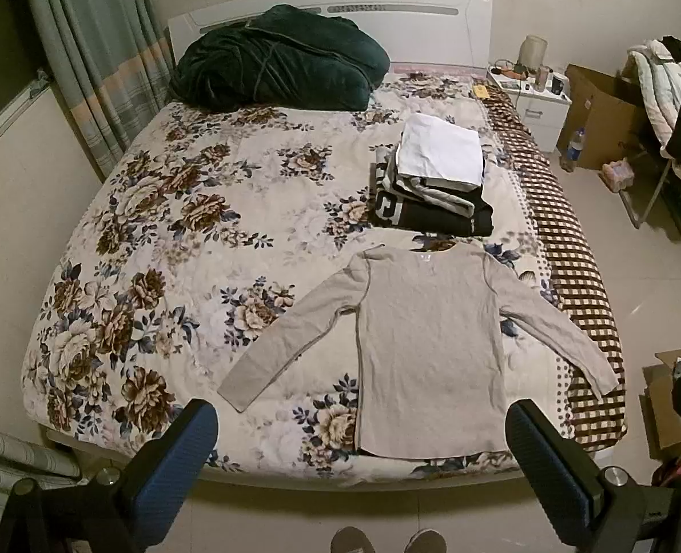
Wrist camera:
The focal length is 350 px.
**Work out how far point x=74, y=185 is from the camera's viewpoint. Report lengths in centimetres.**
approx. 127.3 centimetres

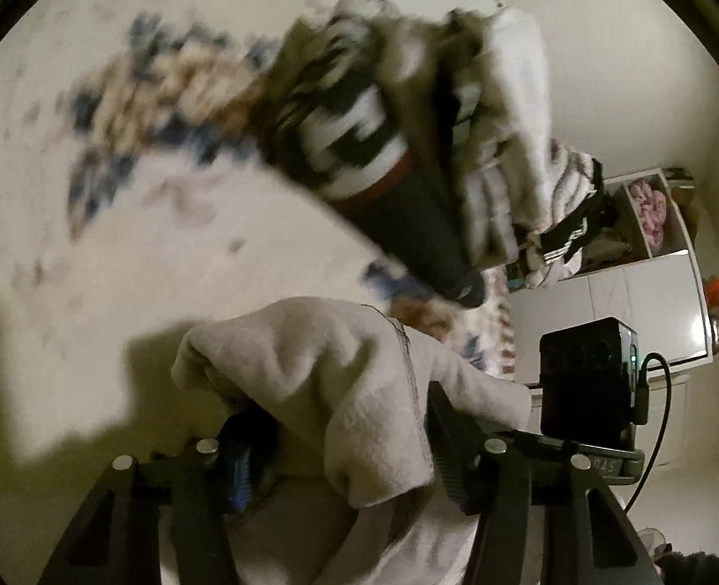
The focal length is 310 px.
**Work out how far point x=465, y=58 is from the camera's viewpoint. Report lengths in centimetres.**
approx. 13.8 centimetres

